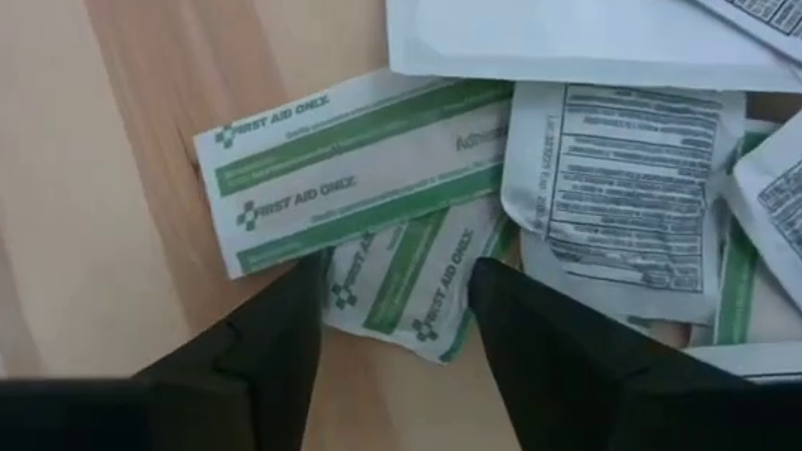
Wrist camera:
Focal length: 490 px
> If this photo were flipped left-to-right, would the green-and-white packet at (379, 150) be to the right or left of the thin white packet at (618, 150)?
Right.
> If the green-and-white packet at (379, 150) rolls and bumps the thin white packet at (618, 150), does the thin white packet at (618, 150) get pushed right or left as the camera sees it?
Right.
